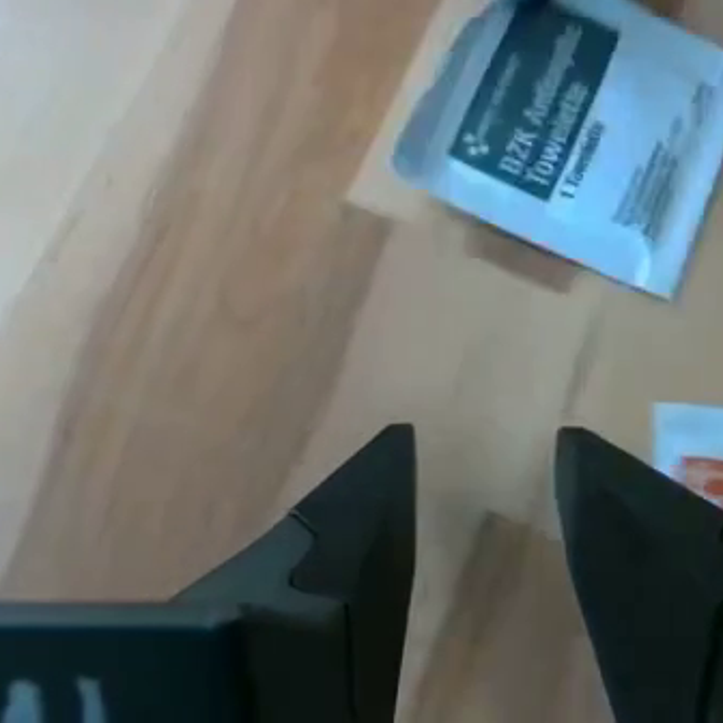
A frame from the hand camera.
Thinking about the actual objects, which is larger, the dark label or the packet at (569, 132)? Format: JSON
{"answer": "packet"}
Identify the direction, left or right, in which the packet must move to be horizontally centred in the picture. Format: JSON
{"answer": "left"}
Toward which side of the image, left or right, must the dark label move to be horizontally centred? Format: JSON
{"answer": "left"}
